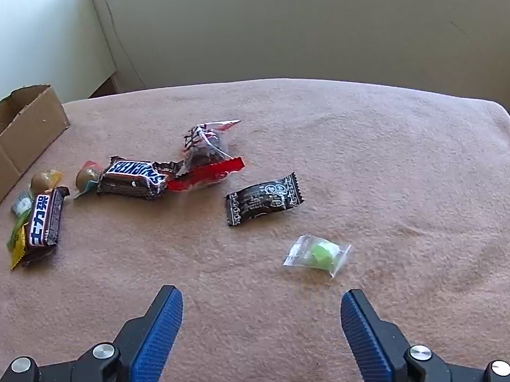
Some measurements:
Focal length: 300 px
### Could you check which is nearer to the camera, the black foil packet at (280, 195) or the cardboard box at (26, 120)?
black foil packet

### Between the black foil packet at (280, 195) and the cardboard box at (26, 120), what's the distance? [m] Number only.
0.30

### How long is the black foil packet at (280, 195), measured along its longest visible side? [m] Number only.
0.05

